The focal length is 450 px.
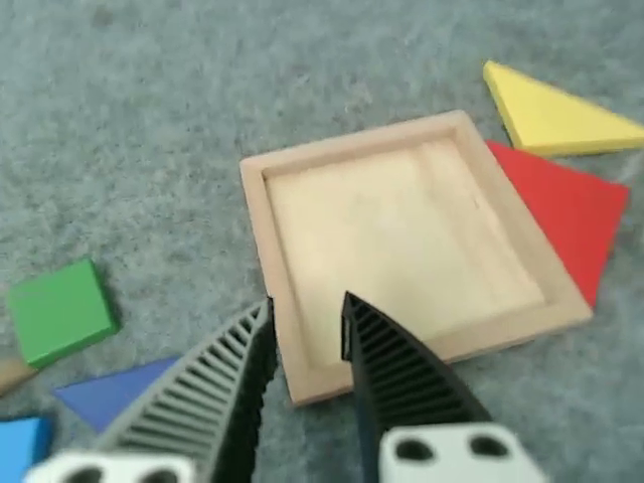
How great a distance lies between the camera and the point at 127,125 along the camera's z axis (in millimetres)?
258

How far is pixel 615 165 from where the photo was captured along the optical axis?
226 millimetres

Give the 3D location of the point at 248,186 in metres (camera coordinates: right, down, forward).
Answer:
(-0.037, -0.028, 0.225)

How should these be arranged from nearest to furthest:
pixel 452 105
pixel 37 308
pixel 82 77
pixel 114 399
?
1. pixel 114 399
2. pixel 37 308
3. pixel 452 105
4. pixel 82 77

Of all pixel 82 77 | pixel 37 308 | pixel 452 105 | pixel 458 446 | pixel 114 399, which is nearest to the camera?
pixel 458 446

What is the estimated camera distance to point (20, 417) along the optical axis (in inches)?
6.98

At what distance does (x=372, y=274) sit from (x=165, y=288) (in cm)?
9.3

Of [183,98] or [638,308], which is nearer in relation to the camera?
[638,308]

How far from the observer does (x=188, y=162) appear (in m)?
0.24

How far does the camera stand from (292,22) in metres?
0.30

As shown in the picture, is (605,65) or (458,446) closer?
(458,446)

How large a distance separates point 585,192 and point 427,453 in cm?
18.6

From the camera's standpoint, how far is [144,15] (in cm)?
31.5

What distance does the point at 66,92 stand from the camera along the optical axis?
10.84 inches

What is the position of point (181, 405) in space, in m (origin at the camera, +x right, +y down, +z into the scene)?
(-0.027, 0.031, 0.087)

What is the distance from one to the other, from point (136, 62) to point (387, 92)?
6.26 inches

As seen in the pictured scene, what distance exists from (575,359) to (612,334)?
2.0cm

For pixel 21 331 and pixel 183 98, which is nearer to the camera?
pixel 21 331

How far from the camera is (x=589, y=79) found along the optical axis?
0.849 ft

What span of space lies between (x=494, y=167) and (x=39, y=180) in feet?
0.77

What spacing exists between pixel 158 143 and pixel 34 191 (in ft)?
0.22

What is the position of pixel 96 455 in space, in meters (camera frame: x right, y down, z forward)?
(-0.036, 0.034, 0.073)

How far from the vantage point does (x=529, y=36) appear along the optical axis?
0.28 metres
